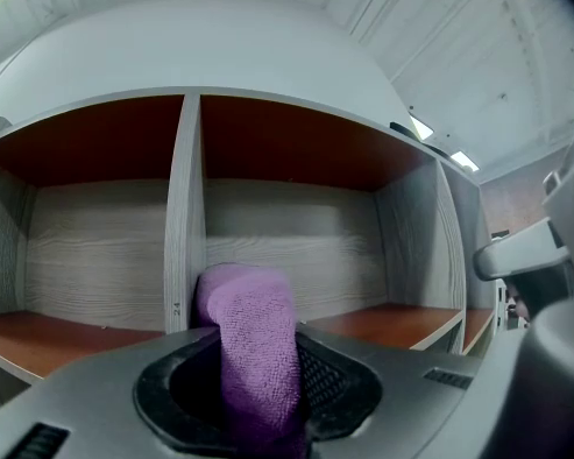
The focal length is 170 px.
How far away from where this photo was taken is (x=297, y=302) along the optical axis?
9.14 inches

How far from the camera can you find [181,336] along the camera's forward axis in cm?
6.5

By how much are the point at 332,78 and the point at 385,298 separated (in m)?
0.56

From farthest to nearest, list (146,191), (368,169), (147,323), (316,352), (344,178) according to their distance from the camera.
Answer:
(344,178)
(368,169)
(146,191)
(147,323)
(316,352)

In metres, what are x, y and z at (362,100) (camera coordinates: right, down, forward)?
(0.229, -0.365, 0.435)

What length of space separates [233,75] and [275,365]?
1.536 ft

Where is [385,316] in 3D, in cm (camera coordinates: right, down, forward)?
(14.0, 11.7, 21.8)

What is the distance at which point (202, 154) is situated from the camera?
0.14m

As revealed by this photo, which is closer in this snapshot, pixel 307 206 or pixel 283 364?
pixel 283 364

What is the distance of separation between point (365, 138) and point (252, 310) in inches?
7.86

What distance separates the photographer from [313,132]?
16.6 cm

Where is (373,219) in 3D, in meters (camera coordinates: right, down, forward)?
(0.160, -0.019, 0.319)

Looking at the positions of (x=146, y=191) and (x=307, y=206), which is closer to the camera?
(x=146, y=191)

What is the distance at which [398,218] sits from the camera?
28.4cm

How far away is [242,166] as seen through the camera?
212 millimetres

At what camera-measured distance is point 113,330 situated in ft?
0.42

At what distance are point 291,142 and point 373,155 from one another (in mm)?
110

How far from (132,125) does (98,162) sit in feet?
0.30

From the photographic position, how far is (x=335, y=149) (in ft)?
0.65

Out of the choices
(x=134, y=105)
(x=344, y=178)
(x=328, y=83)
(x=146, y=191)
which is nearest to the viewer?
(x=134, y=105)

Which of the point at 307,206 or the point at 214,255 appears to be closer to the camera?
the point at 214,255

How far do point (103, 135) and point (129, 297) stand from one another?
18.7cm

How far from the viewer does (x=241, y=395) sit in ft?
0.21
